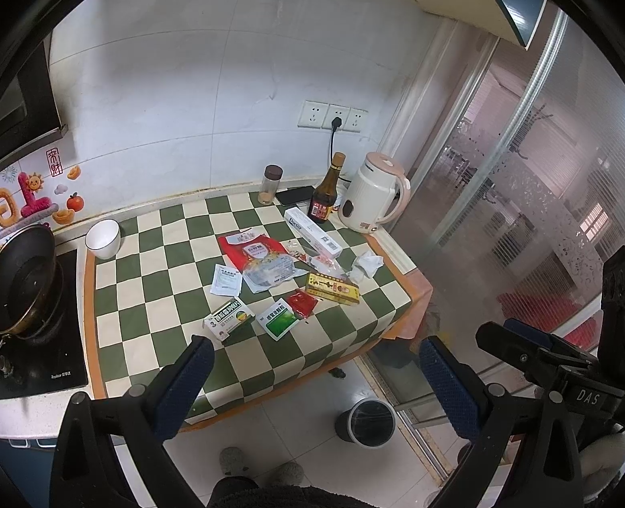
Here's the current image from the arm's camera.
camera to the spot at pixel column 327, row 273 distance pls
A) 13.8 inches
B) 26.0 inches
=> B
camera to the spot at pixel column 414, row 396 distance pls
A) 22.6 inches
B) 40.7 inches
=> B
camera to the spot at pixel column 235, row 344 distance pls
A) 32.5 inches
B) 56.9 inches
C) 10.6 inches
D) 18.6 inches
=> D
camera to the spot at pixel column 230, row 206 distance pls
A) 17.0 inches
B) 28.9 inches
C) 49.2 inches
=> B
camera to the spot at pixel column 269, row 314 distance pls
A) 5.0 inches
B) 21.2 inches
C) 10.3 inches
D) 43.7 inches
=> B
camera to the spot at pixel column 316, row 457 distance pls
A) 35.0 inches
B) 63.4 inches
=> A
